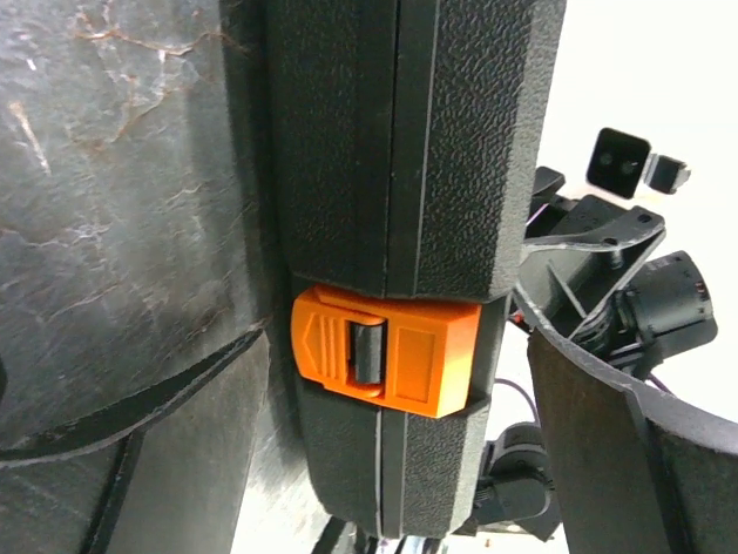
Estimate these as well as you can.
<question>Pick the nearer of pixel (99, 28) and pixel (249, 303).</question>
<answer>pixel (99, 28)</answer>
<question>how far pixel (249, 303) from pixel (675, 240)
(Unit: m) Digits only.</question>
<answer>0.572</answer>
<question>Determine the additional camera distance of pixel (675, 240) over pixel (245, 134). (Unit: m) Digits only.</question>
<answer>0.427</answer>
